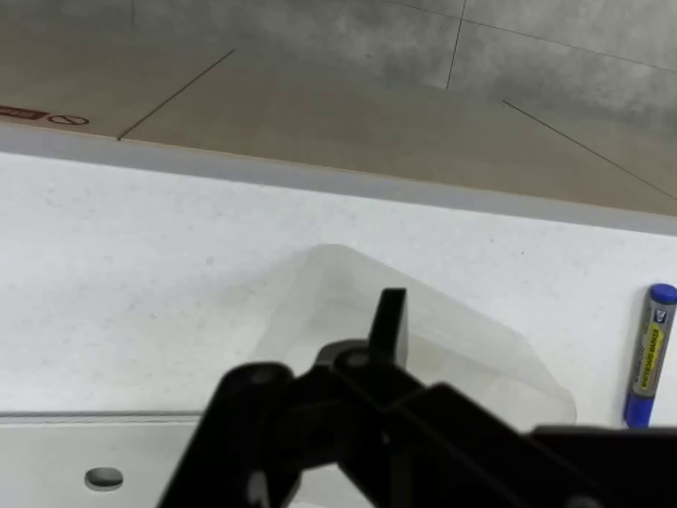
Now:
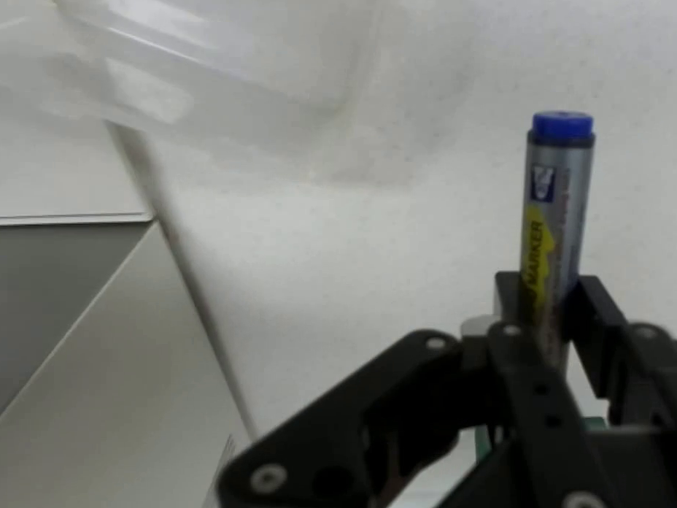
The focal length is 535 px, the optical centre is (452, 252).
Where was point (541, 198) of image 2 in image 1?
moved
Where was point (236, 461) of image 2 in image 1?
on the gripper
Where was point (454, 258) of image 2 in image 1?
out of view
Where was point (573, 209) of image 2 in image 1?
moved
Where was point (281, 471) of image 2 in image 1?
on the gripper
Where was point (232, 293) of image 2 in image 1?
out of view
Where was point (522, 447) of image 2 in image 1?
on the gripper
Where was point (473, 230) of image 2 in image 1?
out of view
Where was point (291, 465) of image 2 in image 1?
on the gripper
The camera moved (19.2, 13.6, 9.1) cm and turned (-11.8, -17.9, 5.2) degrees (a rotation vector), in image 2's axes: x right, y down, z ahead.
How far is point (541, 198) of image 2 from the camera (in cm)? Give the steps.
Match in image 1: it moved, so can't triangulate
Depth ≈ 14.6 cm
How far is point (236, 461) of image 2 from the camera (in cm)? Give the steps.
Match in image 1: it moves with the camera, so can't triangulate
Depth ≈ 8.6 cm
